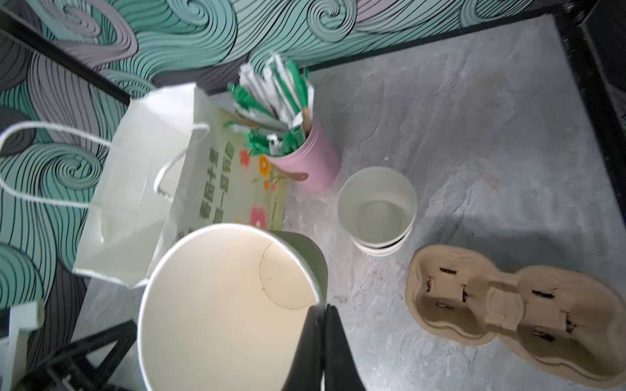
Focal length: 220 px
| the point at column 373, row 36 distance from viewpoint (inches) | 20.9 |
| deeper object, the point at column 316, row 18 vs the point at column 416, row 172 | point at column 316, row 18 |
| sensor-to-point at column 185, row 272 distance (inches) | 4.5 |
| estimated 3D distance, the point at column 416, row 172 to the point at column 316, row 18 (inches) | 15.6 |
